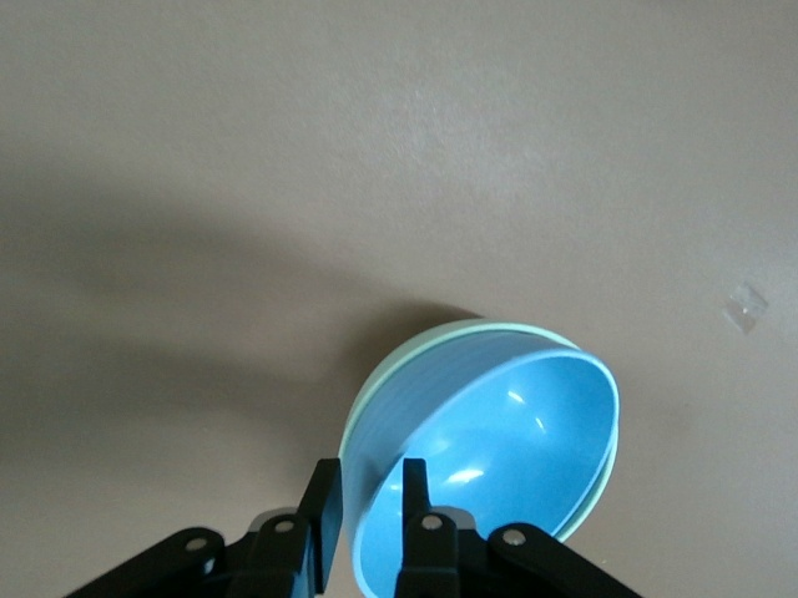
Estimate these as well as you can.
the blue cup ahead of fingertips along the gripper's axis	8 centimeters
sideways and up-down TCP shift to the blue cup	right 6 centimeters and up 0 centimeters
